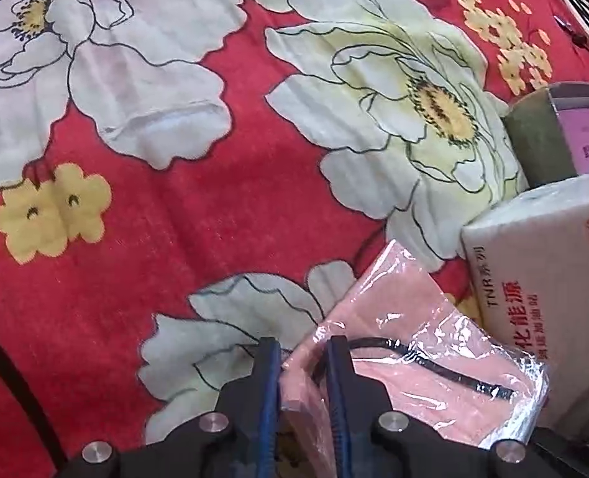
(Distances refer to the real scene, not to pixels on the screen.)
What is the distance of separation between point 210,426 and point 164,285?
0.05m

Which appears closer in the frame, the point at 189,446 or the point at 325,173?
the point at 189,446

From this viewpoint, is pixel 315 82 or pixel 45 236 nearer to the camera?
pixel 45 236

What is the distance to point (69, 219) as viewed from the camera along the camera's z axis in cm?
10.6

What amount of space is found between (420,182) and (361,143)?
30 mm

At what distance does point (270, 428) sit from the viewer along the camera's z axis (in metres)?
0.08

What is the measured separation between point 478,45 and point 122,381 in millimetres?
257

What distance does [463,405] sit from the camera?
0.11 meters

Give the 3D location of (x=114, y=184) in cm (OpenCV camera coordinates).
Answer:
(-5.8, -1.8, 11.3)

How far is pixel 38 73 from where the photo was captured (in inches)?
4.37

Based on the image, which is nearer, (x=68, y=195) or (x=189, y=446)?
(x=189, y=446)

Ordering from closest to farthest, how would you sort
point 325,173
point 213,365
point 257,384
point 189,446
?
1. point 189,446
2. point 257,384
3. point 213,365
4. point 325,173

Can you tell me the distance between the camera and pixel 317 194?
13.5 centimetres

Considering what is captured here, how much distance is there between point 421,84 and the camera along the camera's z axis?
0.559 feet

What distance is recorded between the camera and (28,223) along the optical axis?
10.1 centimetres

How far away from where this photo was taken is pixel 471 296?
6.09 inches

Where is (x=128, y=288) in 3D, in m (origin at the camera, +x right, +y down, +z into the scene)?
(-0.051, 0.015, 0.110)

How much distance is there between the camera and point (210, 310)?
117mm

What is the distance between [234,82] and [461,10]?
180mm

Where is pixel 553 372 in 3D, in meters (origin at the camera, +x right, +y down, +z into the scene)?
(0.107, 0.055, 0.125)

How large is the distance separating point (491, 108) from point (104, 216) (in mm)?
203

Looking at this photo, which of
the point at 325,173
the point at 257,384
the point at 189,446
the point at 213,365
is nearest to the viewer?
the point at 189,446

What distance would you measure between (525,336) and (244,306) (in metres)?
0.12
